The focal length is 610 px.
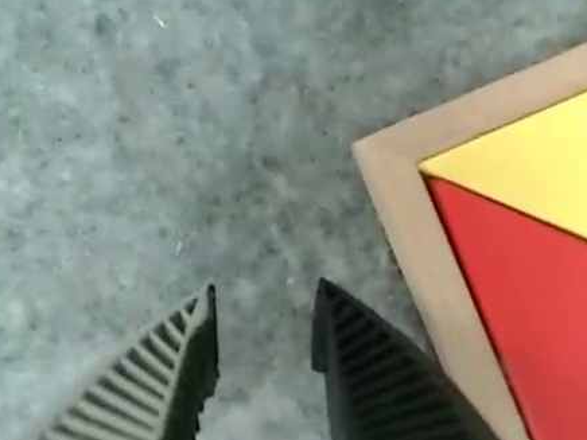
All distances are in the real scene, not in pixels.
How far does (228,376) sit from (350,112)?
2.49 inches

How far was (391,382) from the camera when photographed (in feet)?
0.319

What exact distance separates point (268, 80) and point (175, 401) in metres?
0.071

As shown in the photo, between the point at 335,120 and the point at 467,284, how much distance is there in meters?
0.045

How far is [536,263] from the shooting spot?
0.425 feet

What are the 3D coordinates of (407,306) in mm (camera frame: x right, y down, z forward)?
(25, 19, 135)

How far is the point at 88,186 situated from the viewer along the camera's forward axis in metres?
0.128

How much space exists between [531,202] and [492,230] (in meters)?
0.010

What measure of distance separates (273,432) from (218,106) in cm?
7.2

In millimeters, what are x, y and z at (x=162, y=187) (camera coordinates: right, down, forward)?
(-28, -7, 130)

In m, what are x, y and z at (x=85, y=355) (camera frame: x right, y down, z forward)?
(-0.044, 0.029, 0.130)

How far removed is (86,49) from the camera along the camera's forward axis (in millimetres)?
127

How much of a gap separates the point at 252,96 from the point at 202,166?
0.018 meters

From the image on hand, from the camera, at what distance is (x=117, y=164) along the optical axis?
0.129 metres

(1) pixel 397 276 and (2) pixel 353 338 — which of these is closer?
(2) pixel 353 338

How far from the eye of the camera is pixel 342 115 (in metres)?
0.133

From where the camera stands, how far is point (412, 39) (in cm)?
13.4

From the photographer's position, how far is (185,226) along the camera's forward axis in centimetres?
13.0

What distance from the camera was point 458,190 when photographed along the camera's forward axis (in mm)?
128
